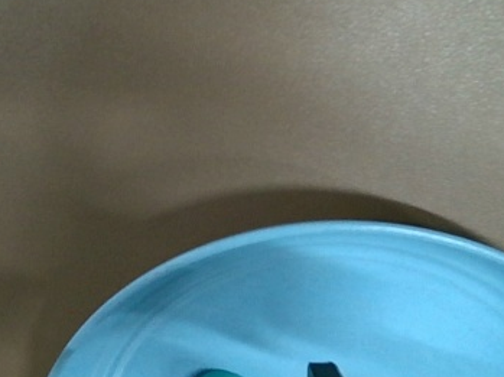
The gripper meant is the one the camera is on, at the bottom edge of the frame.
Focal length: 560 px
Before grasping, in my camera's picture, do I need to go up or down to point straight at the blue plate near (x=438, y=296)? up
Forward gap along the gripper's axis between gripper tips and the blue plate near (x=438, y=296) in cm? approx. 0.6 cm
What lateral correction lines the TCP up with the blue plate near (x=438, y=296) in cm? right 8.9 cm
